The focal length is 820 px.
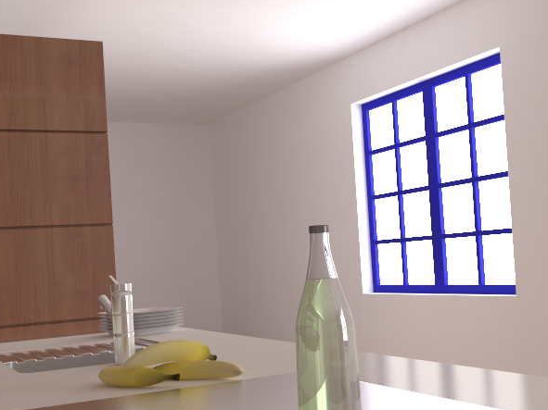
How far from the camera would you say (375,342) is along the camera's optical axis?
596 cm

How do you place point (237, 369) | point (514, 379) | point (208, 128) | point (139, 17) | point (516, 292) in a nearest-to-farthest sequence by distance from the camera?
1. point (514, 379)
2. point (237, 369)
3. point (516, 292)
4. point (139, 17)
5. point (208, 128)

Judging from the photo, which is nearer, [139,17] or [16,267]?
[16,267]

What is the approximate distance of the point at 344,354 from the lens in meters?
0.88

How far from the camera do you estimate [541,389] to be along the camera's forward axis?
1.09 meters

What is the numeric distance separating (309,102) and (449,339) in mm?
2532

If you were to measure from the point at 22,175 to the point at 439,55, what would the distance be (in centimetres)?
278

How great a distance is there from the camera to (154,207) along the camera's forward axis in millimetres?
8609

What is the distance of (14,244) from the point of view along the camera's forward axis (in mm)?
3468

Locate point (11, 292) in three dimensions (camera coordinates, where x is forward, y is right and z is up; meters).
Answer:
(3.45, -1.06, -0.36)

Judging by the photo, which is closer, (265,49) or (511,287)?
(511,287)

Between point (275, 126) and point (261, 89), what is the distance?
0.37 m

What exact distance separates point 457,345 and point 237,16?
245 cm

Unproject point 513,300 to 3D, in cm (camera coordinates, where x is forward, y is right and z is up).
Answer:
(458, 136, -54)

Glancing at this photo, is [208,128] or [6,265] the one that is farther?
[208,128]

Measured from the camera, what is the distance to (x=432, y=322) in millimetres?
5298

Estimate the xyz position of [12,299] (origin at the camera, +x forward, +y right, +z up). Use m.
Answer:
(3.45, -1.06, -0.39)

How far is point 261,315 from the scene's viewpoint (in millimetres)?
7843

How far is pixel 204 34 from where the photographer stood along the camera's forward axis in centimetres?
547

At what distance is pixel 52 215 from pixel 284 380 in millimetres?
2427

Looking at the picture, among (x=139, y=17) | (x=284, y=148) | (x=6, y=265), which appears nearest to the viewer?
(x=6, y=265)

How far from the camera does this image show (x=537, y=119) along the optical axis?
4.38 meters

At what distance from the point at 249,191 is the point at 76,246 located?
449cm
